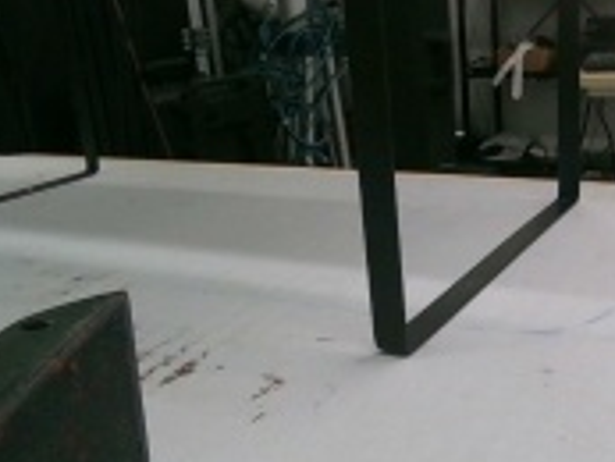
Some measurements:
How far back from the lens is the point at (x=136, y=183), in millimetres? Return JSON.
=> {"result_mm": 556}
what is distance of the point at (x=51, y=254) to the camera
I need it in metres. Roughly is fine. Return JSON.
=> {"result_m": 0.41}
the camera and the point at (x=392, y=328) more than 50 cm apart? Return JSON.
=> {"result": false}
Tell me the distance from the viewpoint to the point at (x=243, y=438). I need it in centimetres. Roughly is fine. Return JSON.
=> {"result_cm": 21}
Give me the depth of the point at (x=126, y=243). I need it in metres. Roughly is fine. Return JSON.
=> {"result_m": 0.42}
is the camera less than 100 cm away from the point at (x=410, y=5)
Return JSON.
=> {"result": false}
